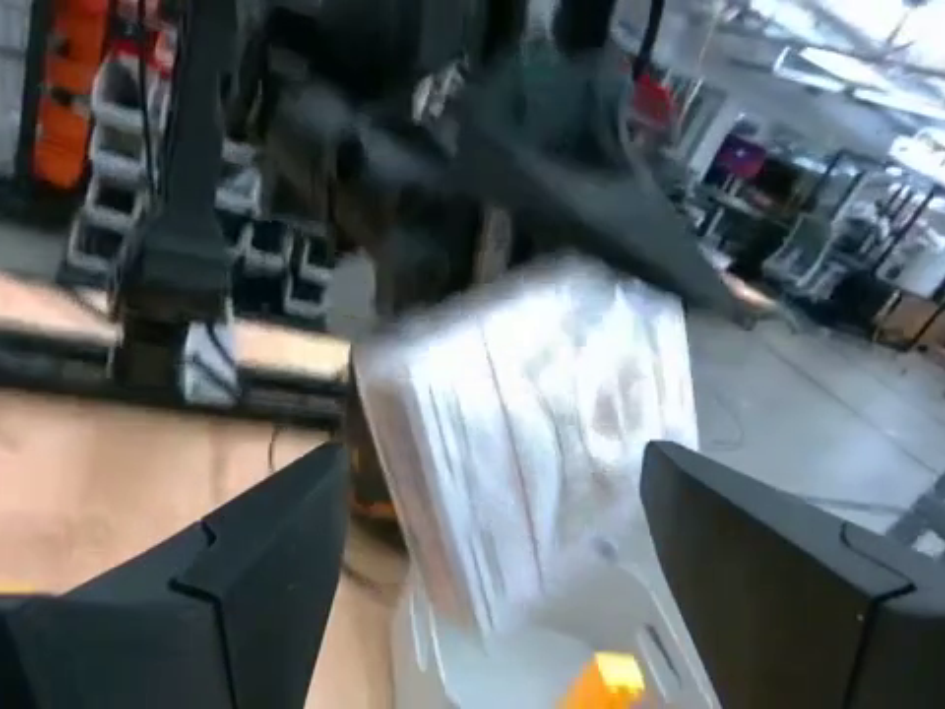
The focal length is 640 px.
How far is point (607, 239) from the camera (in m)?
0.147
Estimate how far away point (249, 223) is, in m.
2.119
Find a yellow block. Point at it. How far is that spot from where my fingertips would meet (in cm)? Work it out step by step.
Where the fingertips would meet: pixel (493, 467), depth ≈ 10.9 cm
Yellow block: pixel (611, 680), depth ≈ 41.4 cm
Ahead = object depth - fingertip depth = 41.4 - 10.9 = 30.5 cm
Right of the fingertips ≈ 10.7 cm
Down from the fingertips ≈ 19.1 cm
Straight-line distance = sqrt(ahead^2 + right^2 + down^2) = sqrt(30.5^2 + 10.7^2 + 19.1^2) = 37.5 cm
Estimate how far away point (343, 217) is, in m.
0.228
